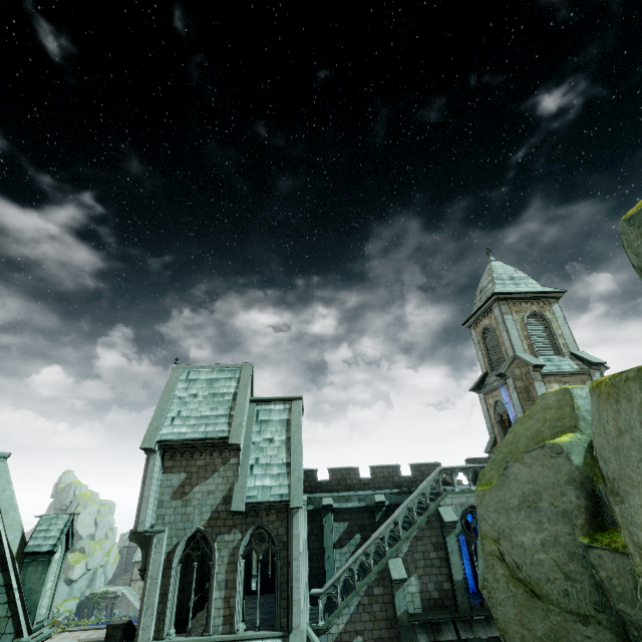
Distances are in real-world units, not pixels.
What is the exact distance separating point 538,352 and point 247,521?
22179 millimetres

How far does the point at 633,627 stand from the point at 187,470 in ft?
59.5

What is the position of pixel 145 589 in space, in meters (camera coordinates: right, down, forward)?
(-8.36, 12.81, 15.33)

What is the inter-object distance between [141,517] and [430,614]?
1527 cm

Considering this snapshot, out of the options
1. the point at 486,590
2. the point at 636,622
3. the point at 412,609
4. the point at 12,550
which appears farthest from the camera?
the point at 412,609

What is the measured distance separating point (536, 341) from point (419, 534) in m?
15.7

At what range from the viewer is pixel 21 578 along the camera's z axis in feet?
37.9

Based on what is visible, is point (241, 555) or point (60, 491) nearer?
point (241, 555)

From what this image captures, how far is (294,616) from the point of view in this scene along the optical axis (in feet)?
49.4

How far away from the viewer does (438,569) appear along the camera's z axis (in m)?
16.9

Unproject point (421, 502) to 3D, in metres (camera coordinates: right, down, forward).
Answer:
(5.73, 10.29, 18.23)

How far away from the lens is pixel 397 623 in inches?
611

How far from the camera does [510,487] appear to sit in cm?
870

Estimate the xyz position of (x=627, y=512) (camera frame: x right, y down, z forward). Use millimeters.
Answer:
(3231, 2015, 3385)

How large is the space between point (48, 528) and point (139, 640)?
719cm

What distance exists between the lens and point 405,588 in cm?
1648

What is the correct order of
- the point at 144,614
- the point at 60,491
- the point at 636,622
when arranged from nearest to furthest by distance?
the point at 636,622, the point at 144,614, the point at 60,491

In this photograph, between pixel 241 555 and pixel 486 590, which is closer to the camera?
pixel 486 590

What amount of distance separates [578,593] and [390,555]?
1233cm

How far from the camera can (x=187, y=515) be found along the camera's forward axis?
17.0m

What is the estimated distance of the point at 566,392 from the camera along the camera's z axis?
9.23 metres

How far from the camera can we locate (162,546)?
53.0 ft

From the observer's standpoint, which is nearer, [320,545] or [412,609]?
[412,609]
